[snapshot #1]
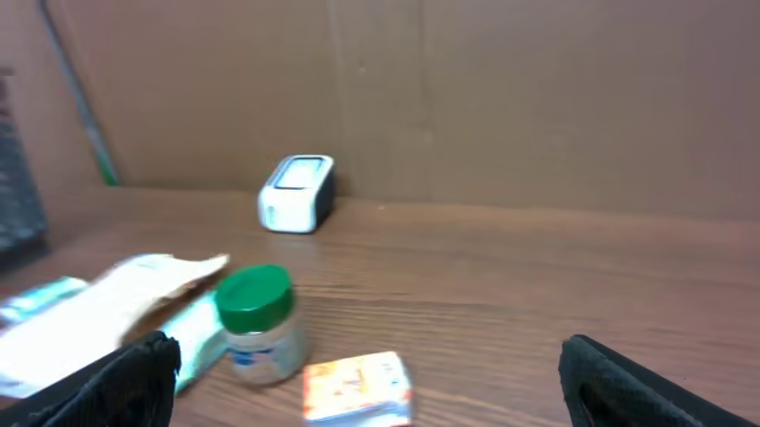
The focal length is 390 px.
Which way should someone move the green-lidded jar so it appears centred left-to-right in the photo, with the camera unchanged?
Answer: Right
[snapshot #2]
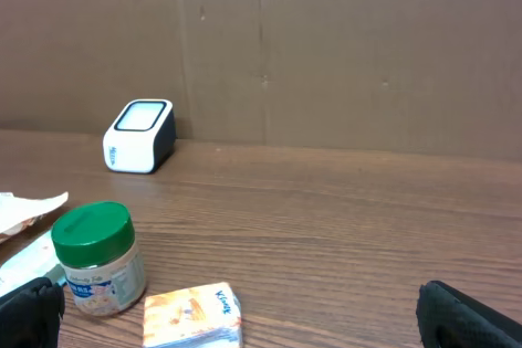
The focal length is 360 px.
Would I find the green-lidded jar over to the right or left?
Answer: Left
